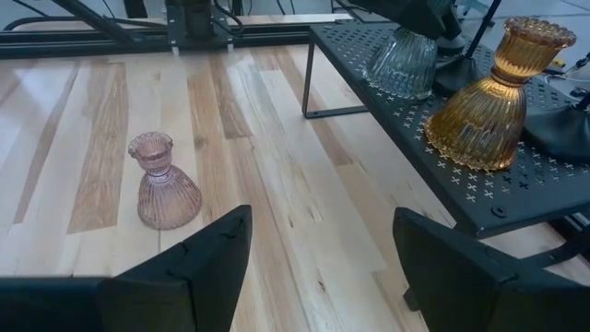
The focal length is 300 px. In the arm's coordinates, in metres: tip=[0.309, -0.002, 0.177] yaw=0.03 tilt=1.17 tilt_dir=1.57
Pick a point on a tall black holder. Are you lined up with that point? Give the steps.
Tall black holder: pixel (457, 73)
Spot straight below the gripper: below the picture
Error right in the picture: about 0.149 m
Error up in the picture: about 0.208 m
Picture right, in the arm's axes = (cos(yaw), sin(yaw)) = (cos(0.03), sin(0.03)) = (1.000, 0.030)
Picture up, in the arm's axes = (-sin(yaw), cos(yaw)) = (-0.030, 1.000)
Move = error right * picture right + error up * picture up = 0.149 * (1.000, 0.030) + 0.208 * (-0.030, 1.000) = (0.143, 0.212) m
Goal = tip + move = (0.309, -0.002) + (0.143, 0.212) = (0.452, 0.210) m
Distance to move = sqrt(0.143^2 + 0.212^2) = 0.256 m
Lined up (within 0.02 m)? 0.256 >= 0.02, so no
